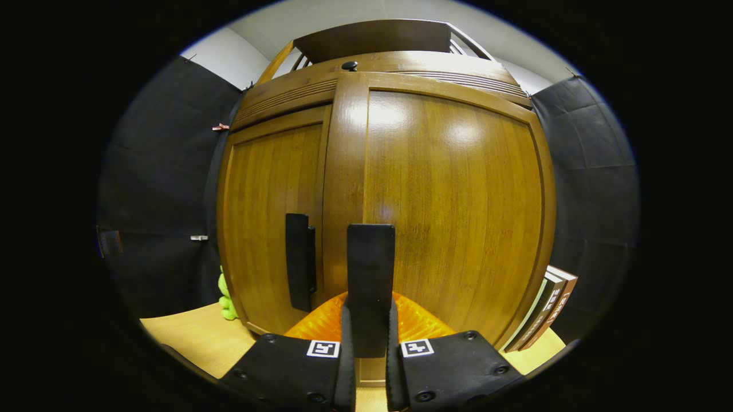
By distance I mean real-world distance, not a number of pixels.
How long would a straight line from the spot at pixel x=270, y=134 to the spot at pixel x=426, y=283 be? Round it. 13 in
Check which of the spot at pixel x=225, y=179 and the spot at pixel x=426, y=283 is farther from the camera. The spot at pixel x=225, y=179
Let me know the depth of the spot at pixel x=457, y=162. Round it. 6 in
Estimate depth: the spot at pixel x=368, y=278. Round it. 4 in
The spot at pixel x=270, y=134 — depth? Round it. 10 in
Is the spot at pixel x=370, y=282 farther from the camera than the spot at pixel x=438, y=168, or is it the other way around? The spot at pixel x=438, y=168
